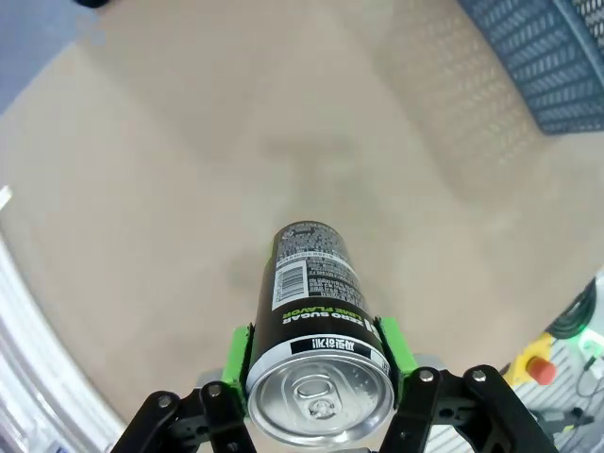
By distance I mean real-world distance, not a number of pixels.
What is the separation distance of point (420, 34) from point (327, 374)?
337 mm

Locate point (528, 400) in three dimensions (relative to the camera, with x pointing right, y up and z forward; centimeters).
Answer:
(41.9, -29.9, 50.9)

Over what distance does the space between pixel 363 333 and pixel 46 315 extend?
0.371m

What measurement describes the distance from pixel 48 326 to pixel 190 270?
0.645ft

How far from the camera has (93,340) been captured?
308mm

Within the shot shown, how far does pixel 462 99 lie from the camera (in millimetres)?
304

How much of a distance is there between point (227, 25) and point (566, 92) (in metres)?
0.337

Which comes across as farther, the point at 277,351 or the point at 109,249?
the point at 109,249

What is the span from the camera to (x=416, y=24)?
0.292 m

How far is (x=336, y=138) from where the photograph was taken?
0.301 metres

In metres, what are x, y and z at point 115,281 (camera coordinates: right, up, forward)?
(-0.193, -0.038, 0.303)

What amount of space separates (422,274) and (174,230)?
241 millimetres

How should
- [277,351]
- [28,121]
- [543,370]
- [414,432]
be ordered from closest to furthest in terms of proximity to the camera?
[414,432]
[277,351]
[28,121]
[543,370]

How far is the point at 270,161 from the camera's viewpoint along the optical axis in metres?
0.300

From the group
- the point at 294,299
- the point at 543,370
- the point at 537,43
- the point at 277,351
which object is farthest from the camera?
the point at 543,370

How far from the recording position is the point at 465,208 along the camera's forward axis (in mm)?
317

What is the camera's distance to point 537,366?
16.13 inches

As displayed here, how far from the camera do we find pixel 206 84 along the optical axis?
0.288m

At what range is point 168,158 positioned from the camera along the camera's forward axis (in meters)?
0.293

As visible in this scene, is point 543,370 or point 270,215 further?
point 543,370

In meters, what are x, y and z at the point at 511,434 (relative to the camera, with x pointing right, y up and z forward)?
(0.055, -0.052, 0.071)

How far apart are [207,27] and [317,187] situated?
0.197 meters
